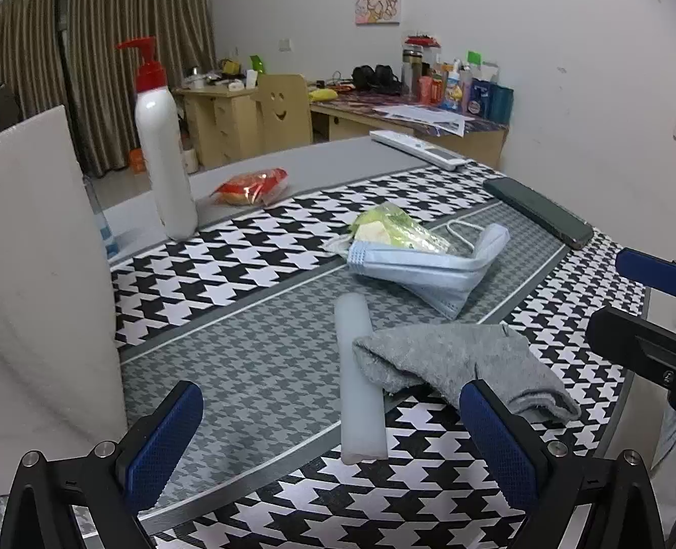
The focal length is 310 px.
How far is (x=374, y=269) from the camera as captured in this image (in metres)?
0.21

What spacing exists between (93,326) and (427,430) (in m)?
0.19

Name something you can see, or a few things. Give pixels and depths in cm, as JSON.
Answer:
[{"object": "grey sock", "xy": [460, 365], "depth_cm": 14.2}, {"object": "white foam cylinder", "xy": [360, 380], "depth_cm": 15.8}, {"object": "remote", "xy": [419, 147], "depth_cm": 45.7}, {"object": "red snack packet", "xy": [252, 185], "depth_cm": 31.4}, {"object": "green packet", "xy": [399, 228], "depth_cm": 23.7}, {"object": "dark phone", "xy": [538, 213], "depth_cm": 32.2}]

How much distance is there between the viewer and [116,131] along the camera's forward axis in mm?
2433

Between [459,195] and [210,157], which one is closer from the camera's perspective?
[459,195]

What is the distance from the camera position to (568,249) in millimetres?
289

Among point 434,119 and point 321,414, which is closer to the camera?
point 321,414

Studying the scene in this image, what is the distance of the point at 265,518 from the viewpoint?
10.5 centimetres

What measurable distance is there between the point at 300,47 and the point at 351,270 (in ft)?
6.71

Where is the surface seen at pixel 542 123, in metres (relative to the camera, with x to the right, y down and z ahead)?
(0.711, -0.535, 0.819)

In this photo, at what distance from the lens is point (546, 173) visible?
888mm

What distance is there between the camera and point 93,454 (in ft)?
0.17

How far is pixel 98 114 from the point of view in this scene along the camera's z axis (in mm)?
2210

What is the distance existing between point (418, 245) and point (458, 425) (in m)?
0.13

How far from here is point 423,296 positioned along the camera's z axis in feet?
0.69

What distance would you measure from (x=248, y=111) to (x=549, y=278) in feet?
5.51

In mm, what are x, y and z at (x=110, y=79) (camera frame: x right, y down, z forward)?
(-2314, -2075, 2083)

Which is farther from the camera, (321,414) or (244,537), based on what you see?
(321,414)
